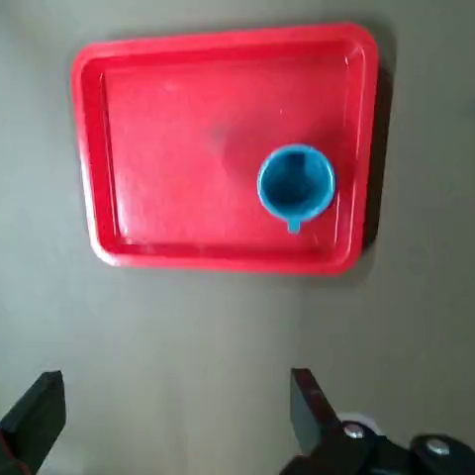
> Gripper frame: the red tray at (x=179, y=148)'s up/down offset from the tool axis?
a. down 5.0 inches b. up 5.0 inches
b
> The light blue cup at (x=295, y=184) sits on which side of the fingers, left or right?
a. right b. left
a
> vertical distance from gripper axis to the light blue cup at (x=295, y=184) (tool frame)?
a. up 3.3 inches b. down 3.3 inches
a
> Am I to the right of the red tray at (x=179, y=148), meaning I should slide left?
a. No b. Yes
b
